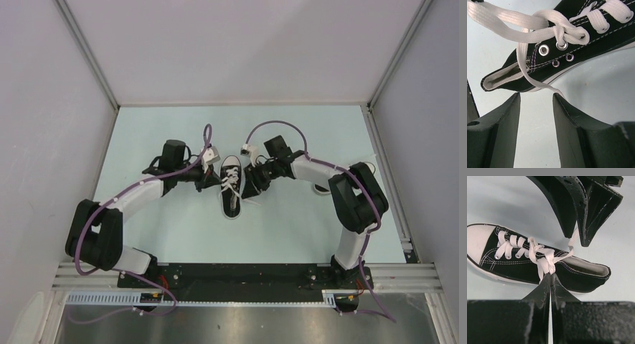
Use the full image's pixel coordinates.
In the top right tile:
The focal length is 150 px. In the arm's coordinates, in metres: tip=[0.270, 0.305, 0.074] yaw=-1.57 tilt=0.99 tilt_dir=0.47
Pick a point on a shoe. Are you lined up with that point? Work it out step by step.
Shoe: at (595, 36)
Going straight down, the gripper lands at: (561, 89)
Error right in the picture ≈ 0.057 m
Error up in the picture ≈ 0.052 m
Picture right, in the arm's axes = (cos(yaw), sin(yaw)) = (cos(-1.57), sin(-1.57)) = (0.001, -1.000)
Picture up, in the arm's axes = (-sin(yaw), cos(yaw)) = (1.000, 0.001)
Move = error right × picture right + error up × picture up = 0.057 × (0.001, -1.000) + 0.052 × (1.000, 0.001) = (0.052, -0.057) m
Goal = tip + move = (0.270, 0.305) + (0.052, -0.057) = (0.322, 0.248) m
Distance to move = √(0.052² + (-0.057)²) = 0.077 m
Lined up (within 0.02 m)? 0.077 ≥ 0.02, so no
